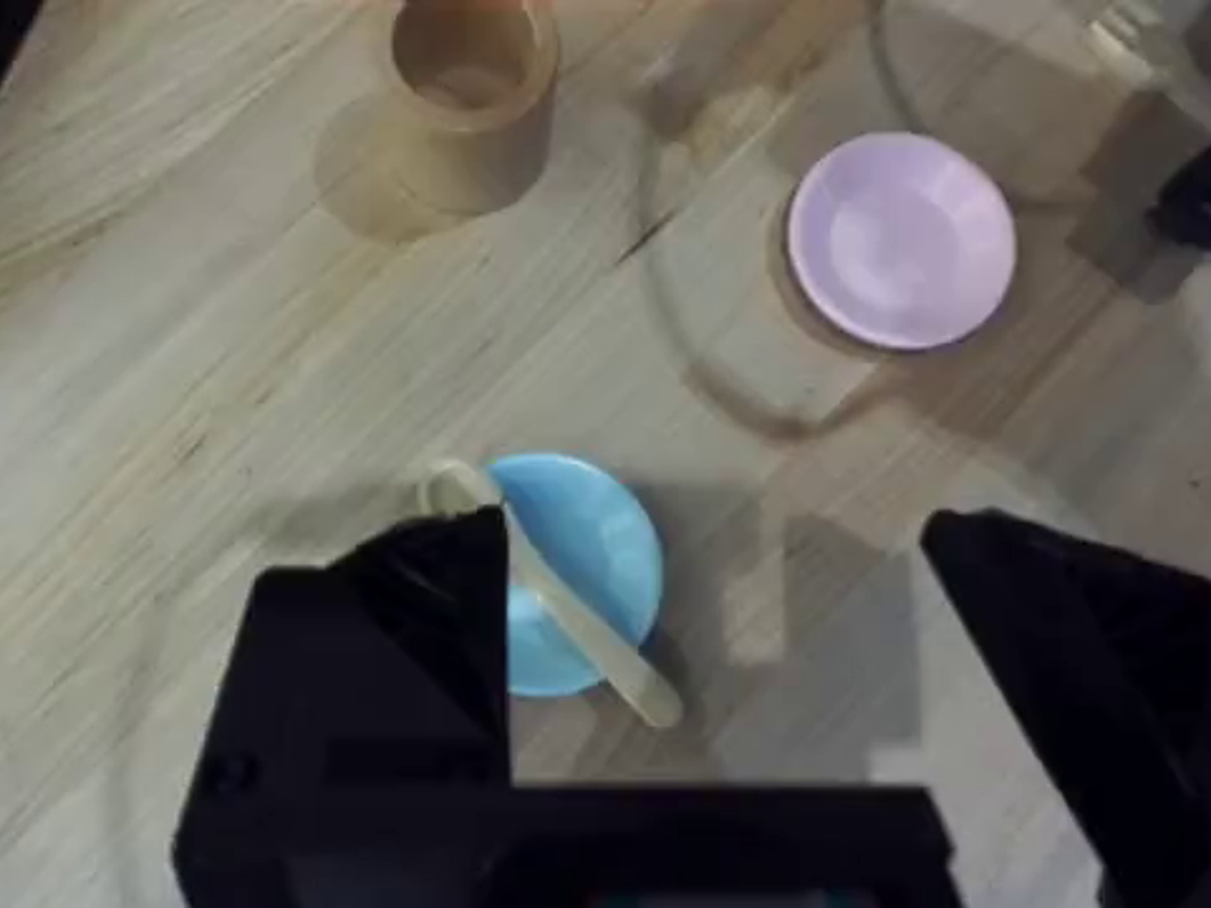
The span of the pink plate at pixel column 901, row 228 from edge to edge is 7.9cm.
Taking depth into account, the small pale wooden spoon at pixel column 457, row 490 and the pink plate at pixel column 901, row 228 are 18.5cm apart.
